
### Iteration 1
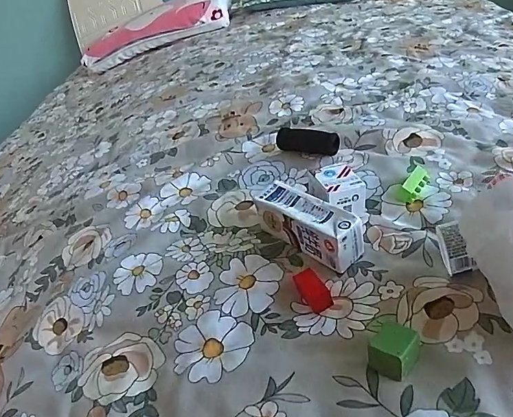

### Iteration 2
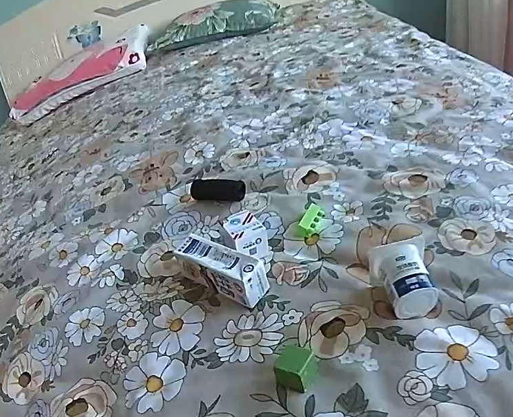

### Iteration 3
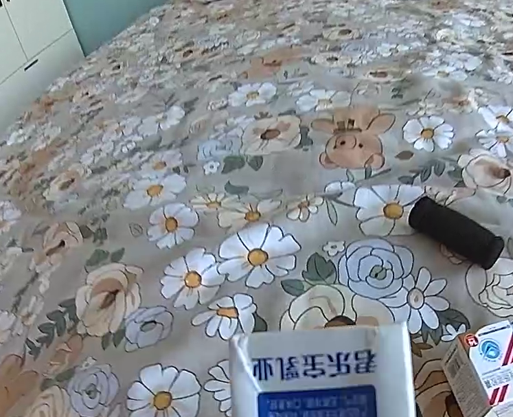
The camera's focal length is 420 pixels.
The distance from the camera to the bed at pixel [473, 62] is 0.65 meters.
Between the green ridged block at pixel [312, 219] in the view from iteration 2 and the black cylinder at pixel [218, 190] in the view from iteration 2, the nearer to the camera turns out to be the green ridged block.
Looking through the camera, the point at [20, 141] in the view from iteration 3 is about 0.88 meters away.
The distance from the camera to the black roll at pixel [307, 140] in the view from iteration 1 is 0.57 meters.
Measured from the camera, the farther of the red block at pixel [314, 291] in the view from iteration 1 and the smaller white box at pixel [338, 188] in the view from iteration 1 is the smaller white box.
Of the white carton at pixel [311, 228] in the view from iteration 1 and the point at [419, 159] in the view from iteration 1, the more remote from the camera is the point at [419, 159] in the view from iteration 1.
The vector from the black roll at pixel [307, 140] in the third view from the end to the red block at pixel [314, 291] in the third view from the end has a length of 0.26 meters.
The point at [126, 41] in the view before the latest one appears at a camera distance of 1.67 meters.
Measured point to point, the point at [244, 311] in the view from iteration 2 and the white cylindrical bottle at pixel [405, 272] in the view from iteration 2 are 0.19 meters apart.
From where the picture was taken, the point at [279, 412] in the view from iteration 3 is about 0.07 meters away.
